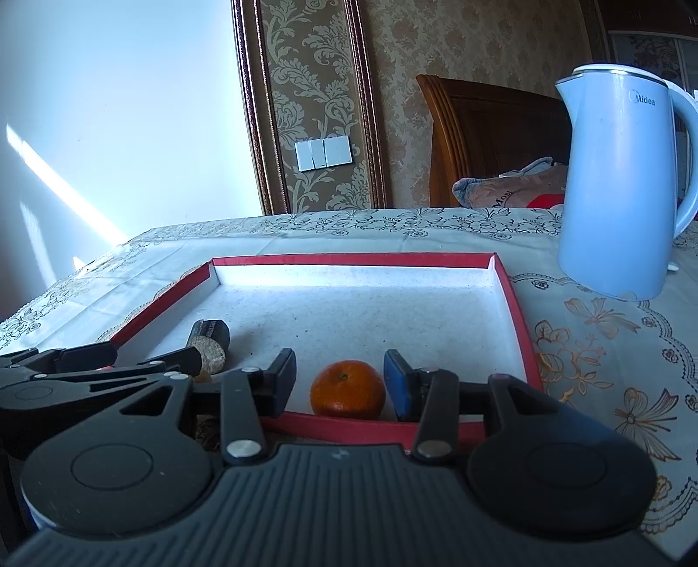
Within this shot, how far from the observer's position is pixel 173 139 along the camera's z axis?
0.789m

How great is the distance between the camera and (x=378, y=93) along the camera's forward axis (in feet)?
3.220

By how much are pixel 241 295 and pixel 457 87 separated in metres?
1.178

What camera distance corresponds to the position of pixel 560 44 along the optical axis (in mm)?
1311

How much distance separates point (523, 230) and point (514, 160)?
1.013 metres

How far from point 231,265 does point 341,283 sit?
131 mm

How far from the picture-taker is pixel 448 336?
9.29 inches

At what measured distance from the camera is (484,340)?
8.80 inches

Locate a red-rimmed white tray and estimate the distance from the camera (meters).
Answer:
(519,322), 0.192 meters

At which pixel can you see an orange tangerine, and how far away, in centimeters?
[348,389], 16.4 centimeters

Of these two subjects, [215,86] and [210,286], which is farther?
[215,86]

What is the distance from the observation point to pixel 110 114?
688 millimetres

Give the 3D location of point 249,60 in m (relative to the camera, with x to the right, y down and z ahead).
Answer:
(-0.250, -0.604, 0.741)

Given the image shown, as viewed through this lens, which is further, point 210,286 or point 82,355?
point 210,286

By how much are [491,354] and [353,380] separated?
0.109 meters

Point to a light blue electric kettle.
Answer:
[620,187]

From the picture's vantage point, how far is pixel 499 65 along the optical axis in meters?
1.166

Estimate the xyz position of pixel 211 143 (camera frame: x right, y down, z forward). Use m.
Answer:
(-0.366, -0.379, 0.827)

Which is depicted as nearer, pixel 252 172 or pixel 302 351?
pixel 302 351

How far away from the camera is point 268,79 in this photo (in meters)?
0.785
